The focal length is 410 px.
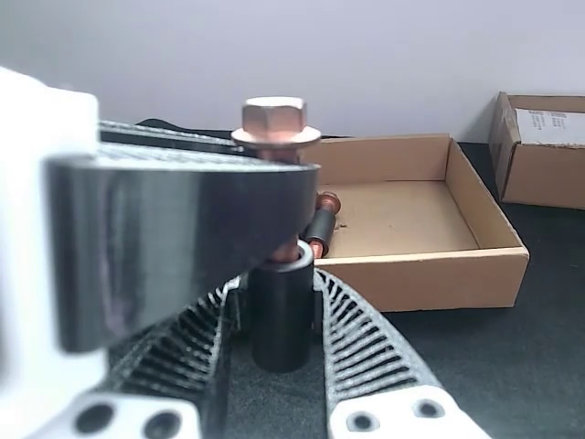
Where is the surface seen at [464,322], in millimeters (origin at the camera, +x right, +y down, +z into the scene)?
(100, 62, 238)

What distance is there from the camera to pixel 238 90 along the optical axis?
447 mm

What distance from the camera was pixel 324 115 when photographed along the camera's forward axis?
0.44 meters

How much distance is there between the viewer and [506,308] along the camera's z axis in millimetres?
244

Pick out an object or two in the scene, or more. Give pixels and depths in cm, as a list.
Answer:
- black cylindrical sleeve (281, 315): 11.9 cm

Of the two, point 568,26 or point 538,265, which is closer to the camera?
point 538,265

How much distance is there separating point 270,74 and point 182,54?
9.7cm

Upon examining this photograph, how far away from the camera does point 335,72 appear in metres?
0.41

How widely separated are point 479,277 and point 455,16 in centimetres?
24.7

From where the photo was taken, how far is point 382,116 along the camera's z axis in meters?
0.42

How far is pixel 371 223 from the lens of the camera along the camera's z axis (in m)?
0.31

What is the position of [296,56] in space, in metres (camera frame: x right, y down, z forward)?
(0.007, -0.155, 0.411)

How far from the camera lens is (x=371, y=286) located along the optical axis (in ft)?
0.75

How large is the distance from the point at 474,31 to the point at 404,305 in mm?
262

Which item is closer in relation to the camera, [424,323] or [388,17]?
[424,323]

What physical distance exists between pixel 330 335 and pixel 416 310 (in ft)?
0.53

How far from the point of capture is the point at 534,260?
27.3 centimetres

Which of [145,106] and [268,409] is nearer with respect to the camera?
[268,409]
